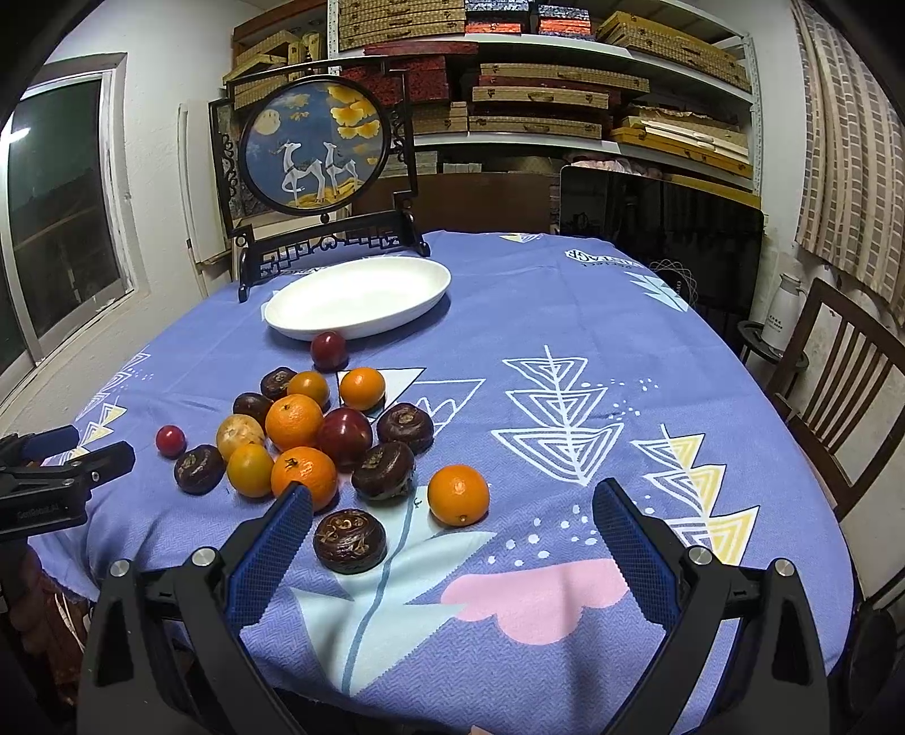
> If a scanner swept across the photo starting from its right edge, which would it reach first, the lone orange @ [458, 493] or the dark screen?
The dark screen.
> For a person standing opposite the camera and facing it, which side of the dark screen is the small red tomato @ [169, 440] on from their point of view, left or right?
Right.
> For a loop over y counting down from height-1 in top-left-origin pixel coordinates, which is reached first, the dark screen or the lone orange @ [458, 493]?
The lone orange.
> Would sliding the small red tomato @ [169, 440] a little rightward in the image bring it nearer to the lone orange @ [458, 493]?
Yes.
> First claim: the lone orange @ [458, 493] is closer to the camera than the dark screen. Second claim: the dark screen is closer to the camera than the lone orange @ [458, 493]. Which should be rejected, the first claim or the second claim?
The second claim.
